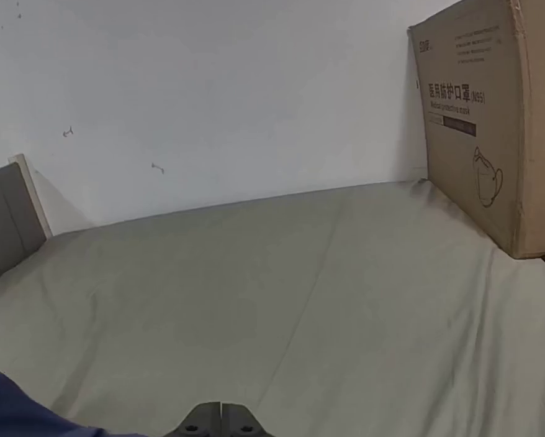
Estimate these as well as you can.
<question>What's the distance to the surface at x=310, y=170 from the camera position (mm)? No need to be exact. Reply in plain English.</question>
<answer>Roughly 1193 mm.</answer>
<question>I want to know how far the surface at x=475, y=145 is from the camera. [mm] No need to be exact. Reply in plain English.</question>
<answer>Roughly 732 mm from the viewpoint.</answer>
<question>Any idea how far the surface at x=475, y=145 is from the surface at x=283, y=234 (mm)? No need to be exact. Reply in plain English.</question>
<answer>About 508 mm.</answer>
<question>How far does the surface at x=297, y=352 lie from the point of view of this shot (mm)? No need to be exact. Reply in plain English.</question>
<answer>Roughly 451 mm.</answer>
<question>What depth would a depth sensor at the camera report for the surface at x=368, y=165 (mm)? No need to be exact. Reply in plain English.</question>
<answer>Roughly 1172 mm from the viewpoint.</answer>
